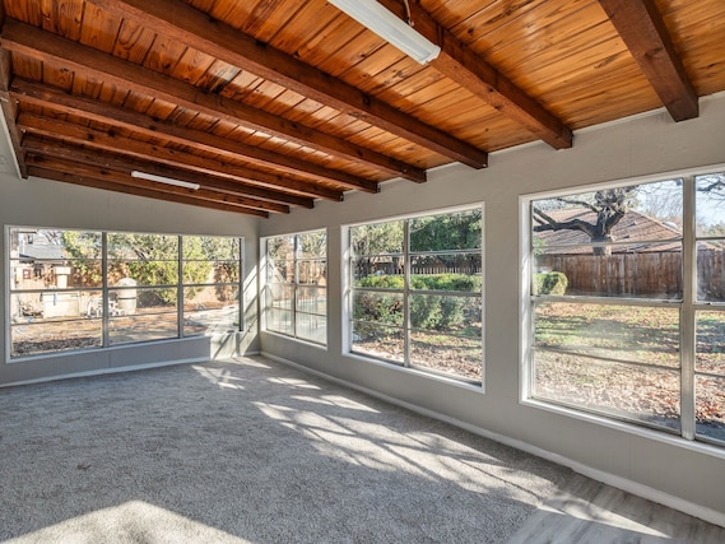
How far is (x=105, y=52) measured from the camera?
2.22 metres

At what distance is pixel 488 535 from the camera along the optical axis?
2311mm

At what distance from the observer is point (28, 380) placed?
5224 millimetres

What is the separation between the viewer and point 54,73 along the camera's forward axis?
8.19ft

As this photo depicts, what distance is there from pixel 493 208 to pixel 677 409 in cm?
200

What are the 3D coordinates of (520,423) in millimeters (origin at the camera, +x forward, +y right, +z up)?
(3383, 1370, -1316)

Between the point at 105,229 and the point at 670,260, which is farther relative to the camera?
the point at 105,229

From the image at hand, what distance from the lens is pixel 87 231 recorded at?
18.4 ft

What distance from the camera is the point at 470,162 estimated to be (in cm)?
348

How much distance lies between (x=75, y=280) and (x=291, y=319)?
3191 mm

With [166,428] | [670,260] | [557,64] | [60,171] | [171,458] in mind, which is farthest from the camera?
[60,171]

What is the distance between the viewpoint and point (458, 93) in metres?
2.52

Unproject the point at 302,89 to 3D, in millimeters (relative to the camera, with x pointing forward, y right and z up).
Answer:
(2273, -351, 1067)

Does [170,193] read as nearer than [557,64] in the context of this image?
No

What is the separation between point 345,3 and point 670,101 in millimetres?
2066

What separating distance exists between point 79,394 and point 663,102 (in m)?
6.38

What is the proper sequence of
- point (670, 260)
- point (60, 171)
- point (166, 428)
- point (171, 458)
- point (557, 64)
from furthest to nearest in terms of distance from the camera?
point (60, 171), point (166, 428), point (171, 458), point (670, 260), point (557, 64)

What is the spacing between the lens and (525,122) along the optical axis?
263cm

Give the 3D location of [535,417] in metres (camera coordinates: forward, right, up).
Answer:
(3.28, 1.46, -1.22)

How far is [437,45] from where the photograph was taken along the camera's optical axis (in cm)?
182

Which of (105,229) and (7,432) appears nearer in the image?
(7,432)

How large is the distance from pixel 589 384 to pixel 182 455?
338 centimetres

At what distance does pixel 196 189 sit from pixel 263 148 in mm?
2153
